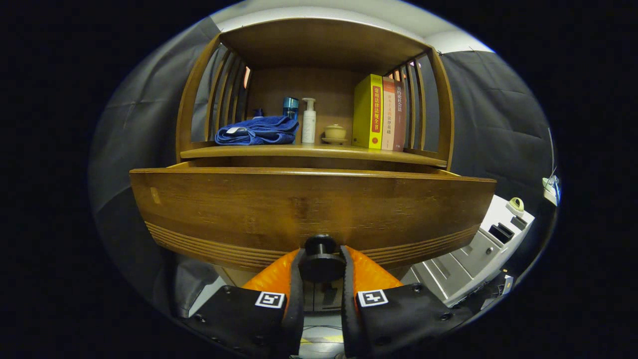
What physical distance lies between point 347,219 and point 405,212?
0.193 feet

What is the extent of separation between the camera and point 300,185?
128 millimetres

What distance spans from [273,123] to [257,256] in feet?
1.10

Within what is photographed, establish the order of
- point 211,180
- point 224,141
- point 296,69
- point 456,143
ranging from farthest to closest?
point 456,143 > point 296,69 > point 224,141 > point 211,180

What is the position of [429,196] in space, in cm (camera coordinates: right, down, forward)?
(10.9, 1.2, 14.2)

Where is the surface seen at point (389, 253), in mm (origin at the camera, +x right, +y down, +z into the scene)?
(72, 85, 155)

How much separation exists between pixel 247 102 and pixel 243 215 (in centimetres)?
59.4

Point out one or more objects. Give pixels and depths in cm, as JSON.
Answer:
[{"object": "black knob", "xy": [321, 260], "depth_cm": 10.8}, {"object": "drawer", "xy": [309, 209], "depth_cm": 13.4}, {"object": "countertop", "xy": [309, 152], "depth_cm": 24.3}]

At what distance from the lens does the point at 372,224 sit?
144 mm

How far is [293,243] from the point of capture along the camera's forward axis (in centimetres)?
14.2

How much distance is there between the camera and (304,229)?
0.14m

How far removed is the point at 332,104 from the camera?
1.782 ft

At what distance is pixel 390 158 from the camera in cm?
25.7

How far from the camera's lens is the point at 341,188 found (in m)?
0.13

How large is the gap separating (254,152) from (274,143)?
10.9 cm

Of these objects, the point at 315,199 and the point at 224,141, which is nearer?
the point at 315,199

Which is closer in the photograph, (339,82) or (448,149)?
(448,149)

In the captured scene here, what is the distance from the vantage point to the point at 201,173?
0.12 metres
